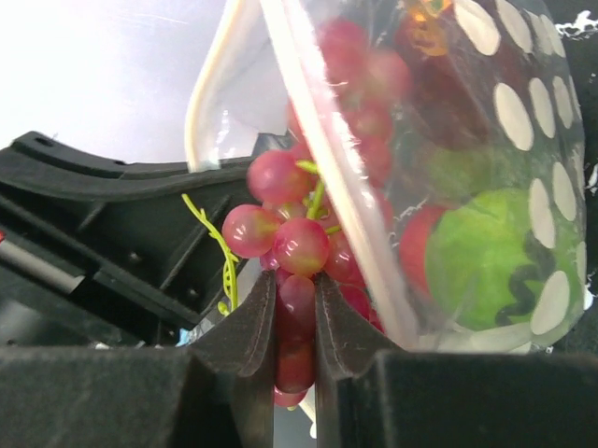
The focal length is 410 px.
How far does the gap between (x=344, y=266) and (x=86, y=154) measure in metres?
0.126

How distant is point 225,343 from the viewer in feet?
0.269

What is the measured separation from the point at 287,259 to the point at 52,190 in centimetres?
8.6

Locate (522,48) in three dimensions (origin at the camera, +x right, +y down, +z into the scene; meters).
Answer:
(0.102, -0.080, 0.183)

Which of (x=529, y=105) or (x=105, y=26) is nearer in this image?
(x=529, y=105)

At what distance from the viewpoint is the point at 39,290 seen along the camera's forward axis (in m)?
0.143

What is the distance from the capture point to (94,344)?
0.164 meters

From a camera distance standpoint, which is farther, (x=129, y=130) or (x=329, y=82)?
(x=129, y=130)

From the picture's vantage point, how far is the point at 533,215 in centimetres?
16.5

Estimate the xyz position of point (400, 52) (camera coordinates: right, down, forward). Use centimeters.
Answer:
(3.3, -5.6, 13.3)

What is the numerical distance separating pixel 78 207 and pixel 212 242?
2.10 inches

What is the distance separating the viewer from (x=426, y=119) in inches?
5.32

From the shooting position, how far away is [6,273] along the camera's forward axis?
0.453ft

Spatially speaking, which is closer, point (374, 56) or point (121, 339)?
point (374, 56)

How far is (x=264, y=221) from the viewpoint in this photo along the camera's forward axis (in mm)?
133

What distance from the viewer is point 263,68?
0.145 m

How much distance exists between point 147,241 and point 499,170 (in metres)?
0.144

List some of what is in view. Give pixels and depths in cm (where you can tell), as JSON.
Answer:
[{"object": "red apple", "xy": [419, 243]}, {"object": "purple grapes", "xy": [298, 243], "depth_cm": 12.8}]
